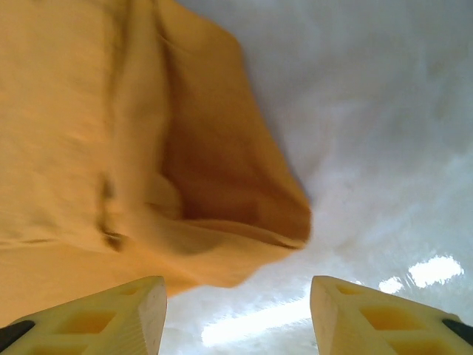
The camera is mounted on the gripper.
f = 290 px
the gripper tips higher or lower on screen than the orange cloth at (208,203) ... lower
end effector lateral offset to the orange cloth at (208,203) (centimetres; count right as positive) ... -1.4
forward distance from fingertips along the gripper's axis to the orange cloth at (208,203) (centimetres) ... 5.5
